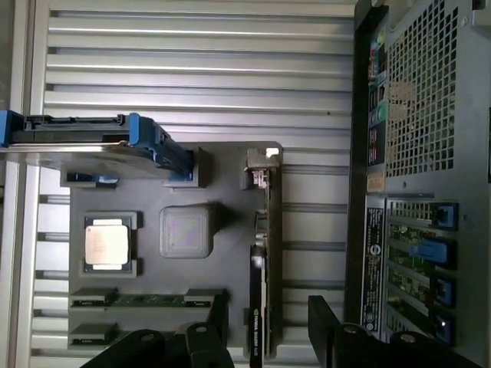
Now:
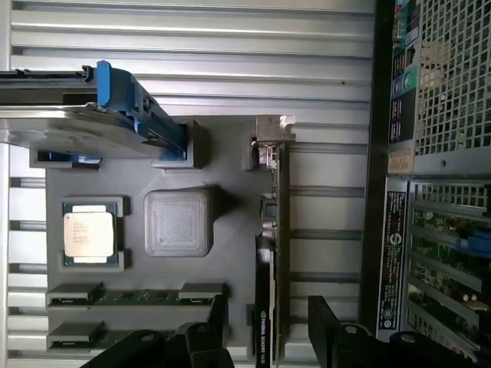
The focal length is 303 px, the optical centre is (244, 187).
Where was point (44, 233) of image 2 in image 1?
[67, 243]
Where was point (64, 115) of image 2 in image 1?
[101, 149]
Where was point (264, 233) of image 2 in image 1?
[257, 243]
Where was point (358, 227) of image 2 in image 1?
[343, 239]
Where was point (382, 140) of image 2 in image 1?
[361, 163]
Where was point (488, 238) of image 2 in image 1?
[433, 245]
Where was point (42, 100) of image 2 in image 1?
[87, 139]
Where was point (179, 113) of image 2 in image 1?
[187, 139]
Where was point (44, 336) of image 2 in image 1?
[64, 336]
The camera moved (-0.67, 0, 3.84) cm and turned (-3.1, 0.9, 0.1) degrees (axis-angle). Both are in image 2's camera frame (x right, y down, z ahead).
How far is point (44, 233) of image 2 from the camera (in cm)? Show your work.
Match in image 1: (67, 243)
Lens distortion: small
Without the rotation = (67, 243) rotated by (3.1, -0.9, -0.1) degrees = (62, 227)
Parallax in x = 62 - 44 = 18 px
Pixels from centre = 62 - 244 = -182 px
Depth = (focal length * move right - pixels from centre * move ahead) / parallax = (303 * (-0.67) - (-182) * 3.84) / 18 = (-203.01 - (-698.88)) / 18 = 495.87 / 18 = 27.5 cm
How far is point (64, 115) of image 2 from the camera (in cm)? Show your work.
Match in image 1: (101, 149)
Lens distortion: small
Without the rotation = (101, 149) rotated by (3.1, -0.9, -0.1) degrees = (94, 132)
Parallax in x = 94 - 64 = 30 px
Pixels from centre = 94 - 244 = -150 px
Depth = (focal length * move right - pixels from centre * move ahead) / parallax = (303 * (-0.67) - (-150) * 3.84) / 30 = (-203.01 - (-576)) / 30 = 372.99 / 30 = 12.4 cm
